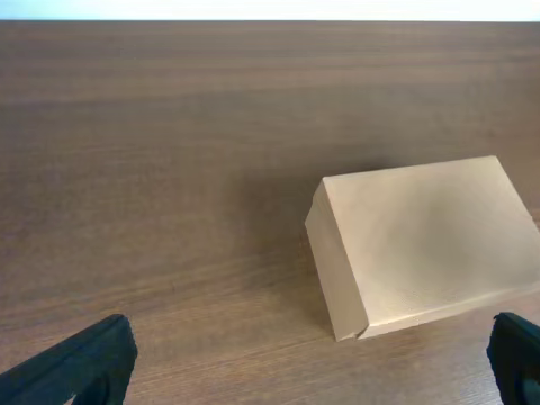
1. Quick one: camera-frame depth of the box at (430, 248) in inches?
~12.4 inches.
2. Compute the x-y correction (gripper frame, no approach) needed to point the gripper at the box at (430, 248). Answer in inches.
Right: 3.9 inches, then down: 4.0 inches.
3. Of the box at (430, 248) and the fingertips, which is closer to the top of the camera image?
The box at (430, 248).
